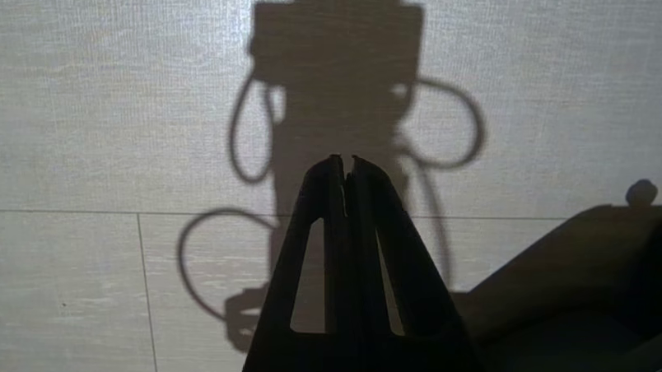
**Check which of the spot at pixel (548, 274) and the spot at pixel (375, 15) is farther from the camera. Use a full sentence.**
For the spot at pixel (548, 274) versus the spot at pixel (375, 15), the deeper object is the spot at pixel (548, 274).

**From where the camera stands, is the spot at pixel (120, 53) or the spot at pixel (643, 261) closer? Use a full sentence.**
Of the spot at pixel (120, 53) and the spot at pixel (643, 261), the camera is closer to the spot at pixel (120, 53).

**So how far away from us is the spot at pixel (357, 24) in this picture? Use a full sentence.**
The range from the camera to the spot at pixel (357, 24) is 41.6 cm.

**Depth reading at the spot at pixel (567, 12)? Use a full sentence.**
The spot at pixel (567, 12) has a depth from the camera of 42.1 cm.

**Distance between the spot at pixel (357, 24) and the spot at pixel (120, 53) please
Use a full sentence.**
The estimated distance from the spot at pixel (120, 53) to the spot at pixel (357, 24) is 18.7 cm.

